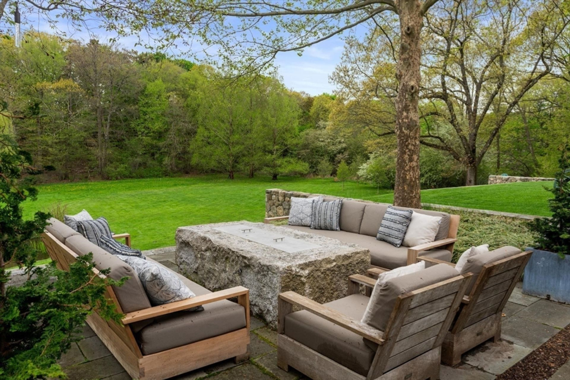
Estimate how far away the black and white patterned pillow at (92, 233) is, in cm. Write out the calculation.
Opposite edges: (78, 231), (111, 231)
True size: about 30.2 cm
Size in pixels = 111 - 78 = 33 px
Focal length: about 380 px
Depth = focal length * true size / size in pixels = 380 * 30.2 / 33 = 347.8 cm
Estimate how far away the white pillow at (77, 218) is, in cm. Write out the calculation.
Opposite edges: (67, 225), (87, 210)
True size: about 23.7 cm
Size in pixels = sqrt((87 - 67)^2 + (225 - 210)^2) = 25 px
Depth = focal length * true size / size in pixels = 380 * 23.7 / 25 = 360.2 cm
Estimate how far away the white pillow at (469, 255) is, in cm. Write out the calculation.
Opposite edges: (454, 268), (487, 244)
True size: about 28.5 cm
Size in pixels = sqrt((487 - 454)^2 + (268 - 244)^2) = 41 px
Depth = focal length * true size / size in pixels = 380 * 28.5 / 41 = 264.1 cm
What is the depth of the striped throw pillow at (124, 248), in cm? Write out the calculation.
Opposite edges: (99, 238), (144, 258)
True size: about 40.5 cm
Size in pixels = sqrt((144 - 99)^2 + (258 - 238)^2) = 49 px
Depth = focal length * true size / size in pixels = 380 * 40.5 / 49 = 314.1 cm
